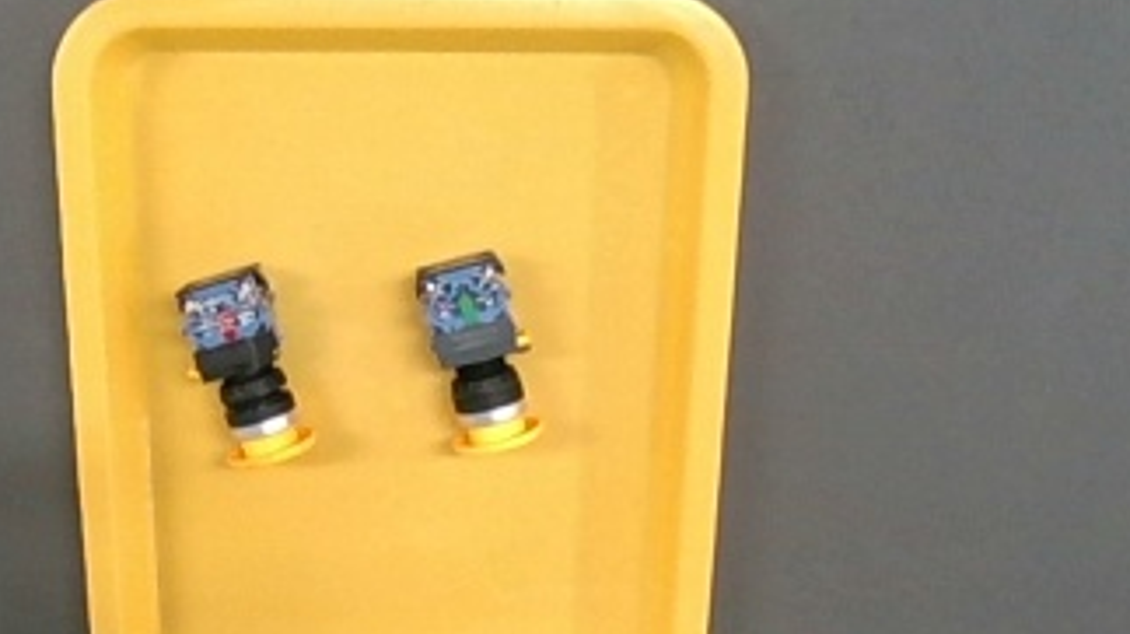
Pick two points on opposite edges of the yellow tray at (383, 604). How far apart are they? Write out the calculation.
True size ≈ 26.3 cm
Opposite edges: (75, 383), (725, 383)
Size in pixels = 725 − 75 = 650 px
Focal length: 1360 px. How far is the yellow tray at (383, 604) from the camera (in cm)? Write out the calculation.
Depth = focal length × true size ÷ size in pixels = 1360 × 26.3 ÷ 650 = 55.0 cm
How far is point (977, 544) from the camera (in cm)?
59.3
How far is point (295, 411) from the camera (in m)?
0.577
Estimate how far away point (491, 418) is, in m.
0.545
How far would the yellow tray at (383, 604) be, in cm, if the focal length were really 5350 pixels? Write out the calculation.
Depth = focal length × true size ÷ size in pixels = 5350 × 26.3 ÷ 650 = 216.5 cm
